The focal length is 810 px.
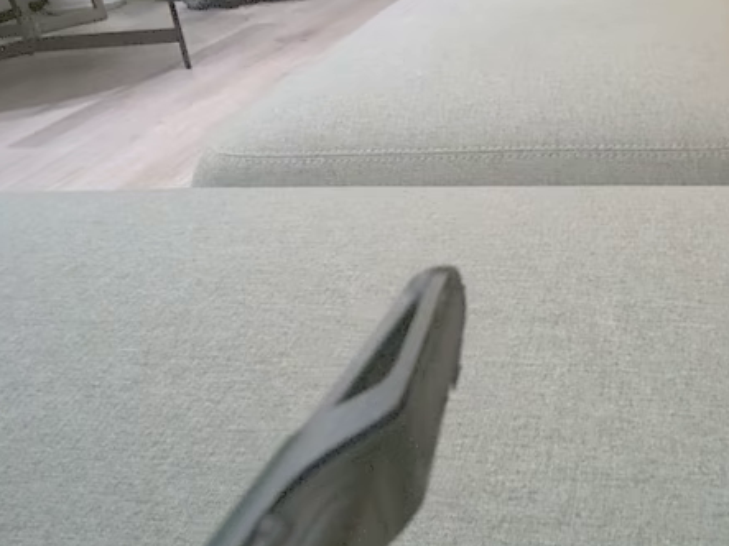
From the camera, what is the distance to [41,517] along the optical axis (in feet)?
0.992

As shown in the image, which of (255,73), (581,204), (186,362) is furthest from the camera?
(255,73)

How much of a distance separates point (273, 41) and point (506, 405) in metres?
2.539

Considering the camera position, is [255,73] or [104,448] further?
[255,73]

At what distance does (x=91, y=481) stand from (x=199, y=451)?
34 mm

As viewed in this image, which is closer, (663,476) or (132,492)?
(663,476)

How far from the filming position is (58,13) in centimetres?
333.7

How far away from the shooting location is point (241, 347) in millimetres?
361

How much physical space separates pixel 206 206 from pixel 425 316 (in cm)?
44.6

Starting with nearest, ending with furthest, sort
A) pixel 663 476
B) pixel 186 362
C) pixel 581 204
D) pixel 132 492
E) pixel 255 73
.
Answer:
1. pixel 663 476
2. pixel 132 492
3. pixel 186 362
4. pixel 581 204
5. pixel 255 73

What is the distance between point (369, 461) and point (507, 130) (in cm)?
61.4

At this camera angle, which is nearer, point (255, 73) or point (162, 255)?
point (162, 255)

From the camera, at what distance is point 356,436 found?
0.084 metres

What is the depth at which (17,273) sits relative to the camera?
1.567 ft

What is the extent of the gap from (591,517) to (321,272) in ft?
0.667

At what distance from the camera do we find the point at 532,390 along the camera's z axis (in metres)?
0.295

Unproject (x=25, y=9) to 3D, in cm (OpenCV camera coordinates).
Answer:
(-106.5, -86.6, 300.5)

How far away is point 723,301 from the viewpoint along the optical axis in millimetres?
318

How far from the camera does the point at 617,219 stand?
16.37 inches

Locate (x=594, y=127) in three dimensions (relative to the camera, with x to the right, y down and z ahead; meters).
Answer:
(0.185, -0.120, 0.647)

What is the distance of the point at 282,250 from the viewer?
446mm

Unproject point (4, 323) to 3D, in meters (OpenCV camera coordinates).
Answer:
(-0.154, 0.021, 0.424)

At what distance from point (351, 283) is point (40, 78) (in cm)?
243.1
